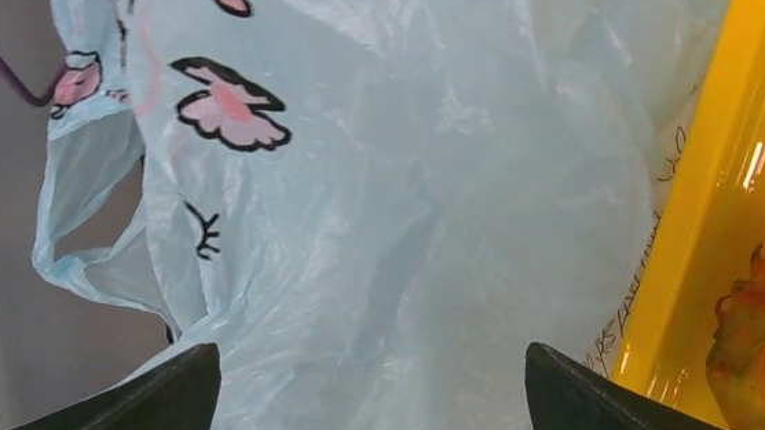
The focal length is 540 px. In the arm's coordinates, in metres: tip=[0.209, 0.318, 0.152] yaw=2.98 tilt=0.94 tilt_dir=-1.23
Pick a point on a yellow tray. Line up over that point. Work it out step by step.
Yellow tray: at (750, 77)
Going straight down, the gripper lands at: (528, 308)
Gap right in the image ~ 0.084 m
Gap up in the image ~ 0.081 m
Image right, in the arm's axes = (cos(yaw), sin(yaw)) = (cos(2.98), sin(2.98)) = (-0.987, 0.161)
Image up, in the arm's axes = (-sin(yaw), cos(yaw)) = (-0.161, -0.987)
Move = gap right * image right + gap up * image up = 0.084 * (-0.987, 0.161) + 0.081 * (-0.161, -0.987) = (-0.096, -0.066) m
New position = tip + move = (0.209, 0.318) + (-0.096, -0.066) = (0.113, 0.252) m
Length of the move = sqrt((-0.096)**2 + (-0.066)**2) = 0.116 m
Lined up to begin with (within 0.02 m)? 0.116 >= 0.02, so no
